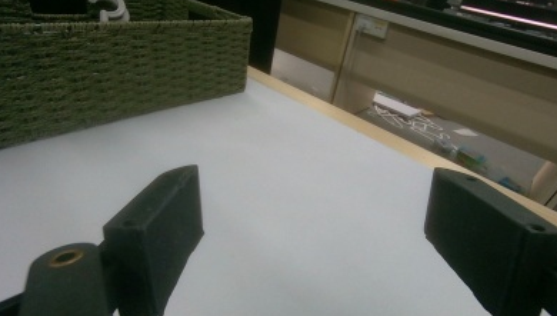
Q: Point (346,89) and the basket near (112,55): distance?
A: About 6.0 feet.
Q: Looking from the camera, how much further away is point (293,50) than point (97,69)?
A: About 5.7 feet.
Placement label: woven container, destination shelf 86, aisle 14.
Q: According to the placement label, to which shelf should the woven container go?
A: Shelf 86
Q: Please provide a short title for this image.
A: Gripper Above a White Table
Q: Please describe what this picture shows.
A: A robot gripper's two dark jaws are positioned over a white tabletop, with a woven green basket at the upper left and a cluttered floor visible beyond the table's edge.
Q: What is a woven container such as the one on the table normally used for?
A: It is normally used for storing or carrying items.
